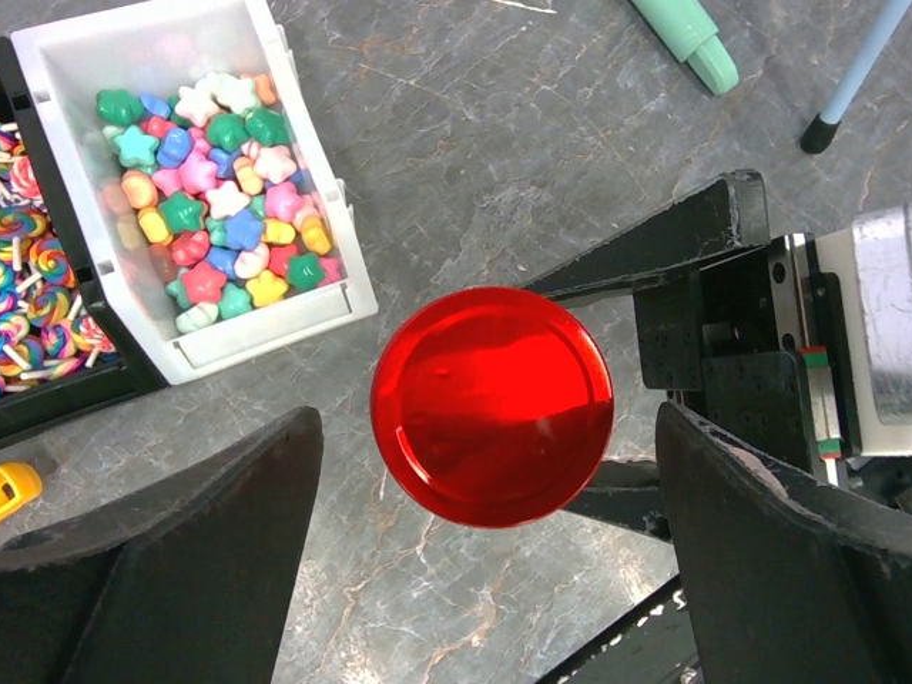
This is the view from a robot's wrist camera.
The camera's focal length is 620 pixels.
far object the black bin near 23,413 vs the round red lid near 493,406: black bin
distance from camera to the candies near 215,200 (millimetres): 348
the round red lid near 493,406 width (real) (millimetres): 62
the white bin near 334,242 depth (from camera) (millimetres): 338
